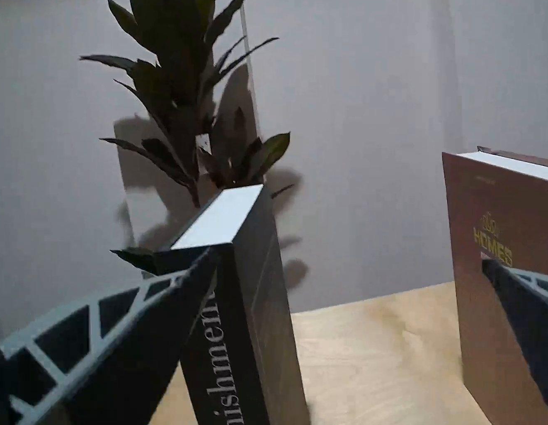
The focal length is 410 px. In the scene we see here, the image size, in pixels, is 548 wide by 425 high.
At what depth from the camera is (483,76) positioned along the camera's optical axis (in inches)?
55.57

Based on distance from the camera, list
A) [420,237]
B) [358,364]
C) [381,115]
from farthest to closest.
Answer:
[420,237] → [381,115] → [358,364]

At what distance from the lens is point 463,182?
330 mm

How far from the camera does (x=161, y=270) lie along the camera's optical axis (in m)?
0.209

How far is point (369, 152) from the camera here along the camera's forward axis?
167.1 centimetres

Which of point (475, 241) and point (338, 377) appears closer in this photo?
point (475, 241)

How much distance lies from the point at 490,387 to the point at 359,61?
1.467 metres

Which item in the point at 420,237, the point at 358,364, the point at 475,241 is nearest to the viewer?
the point at 475,241

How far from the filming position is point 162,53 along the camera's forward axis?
1.114 m

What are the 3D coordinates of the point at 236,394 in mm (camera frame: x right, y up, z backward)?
(-21, -96, -224)

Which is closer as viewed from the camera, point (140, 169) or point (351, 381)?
point (351, 381)

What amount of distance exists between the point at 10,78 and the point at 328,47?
1.275 m

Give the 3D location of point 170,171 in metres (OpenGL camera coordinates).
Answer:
(-0.341, 0.130, -1.363)

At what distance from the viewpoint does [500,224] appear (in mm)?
278

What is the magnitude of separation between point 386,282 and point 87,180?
1.320 meters

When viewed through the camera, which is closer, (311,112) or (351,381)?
(351,381)

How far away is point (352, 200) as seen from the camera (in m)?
1.722

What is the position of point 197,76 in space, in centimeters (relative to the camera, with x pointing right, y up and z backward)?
(-24.4, 40.5, -122.9)

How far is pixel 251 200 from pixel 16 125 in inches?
67.46

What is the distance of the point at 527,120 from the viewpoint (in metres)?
1.449

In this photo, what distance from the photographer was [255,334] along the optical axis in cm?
23.0

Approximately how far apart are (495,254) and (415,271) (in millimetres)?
1586

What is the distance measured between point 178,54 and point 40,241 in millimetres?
1079
